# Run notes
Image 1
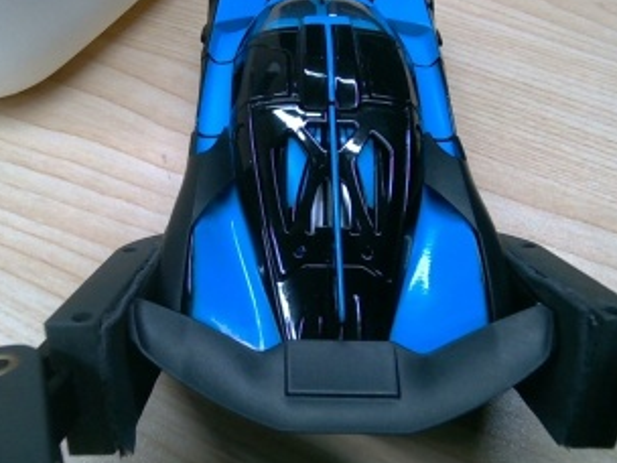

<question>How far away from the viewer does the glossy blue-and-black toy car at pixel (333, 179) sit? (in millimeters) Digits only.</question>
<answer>77</answer>
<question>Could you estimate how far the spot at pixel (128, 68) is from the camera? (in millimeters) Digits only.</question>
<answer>145</answer>
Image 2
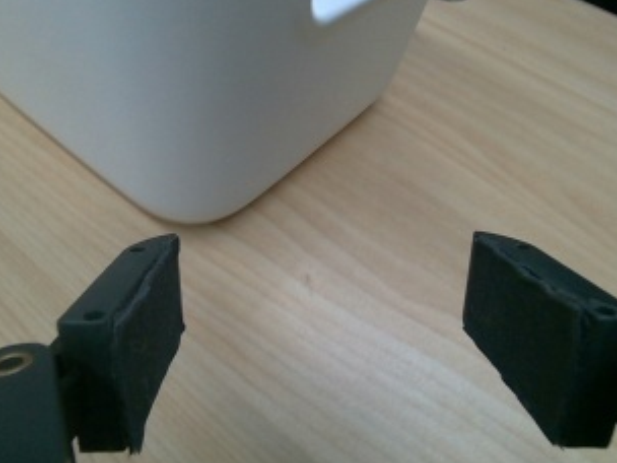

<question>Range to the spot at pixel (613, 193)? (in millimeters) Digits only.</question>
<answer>245</answer>
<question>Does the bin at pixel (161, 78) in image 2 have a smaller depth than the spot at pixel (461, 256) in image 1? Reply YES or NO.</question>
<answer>NO</answer>
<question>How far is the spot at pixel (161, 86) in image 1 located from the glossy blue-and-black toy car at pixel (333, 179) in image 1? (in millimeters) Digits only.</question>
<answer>92</answer>
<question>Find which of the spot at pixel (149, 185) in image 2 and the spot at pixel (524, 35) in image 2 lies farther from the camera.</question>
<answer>spot at pixel (524, 35) in image 2</answer>
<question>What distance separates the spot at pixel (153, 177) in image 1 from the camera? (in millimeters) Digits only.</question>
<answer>124</answer>
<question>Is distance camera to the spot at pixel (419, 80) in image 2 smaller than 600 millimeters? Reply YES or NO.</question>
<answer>YES</answer>
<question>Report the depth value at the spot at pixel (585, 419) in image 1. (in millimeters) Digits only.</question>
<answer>66</answer>
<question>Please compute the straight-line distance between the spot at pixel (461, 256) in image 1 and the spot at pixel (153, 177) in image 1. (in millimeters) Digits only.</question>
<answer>87</answer>
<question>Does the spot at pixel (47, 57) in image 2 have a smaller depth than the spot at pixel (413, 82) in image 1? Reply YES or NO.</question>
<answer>NO</answer>
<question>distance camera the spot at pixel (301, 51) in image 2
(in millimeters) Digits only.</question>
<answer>144</answer>
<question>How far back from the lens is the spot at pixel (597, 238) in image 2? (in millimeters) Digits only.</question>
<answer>224</answer>
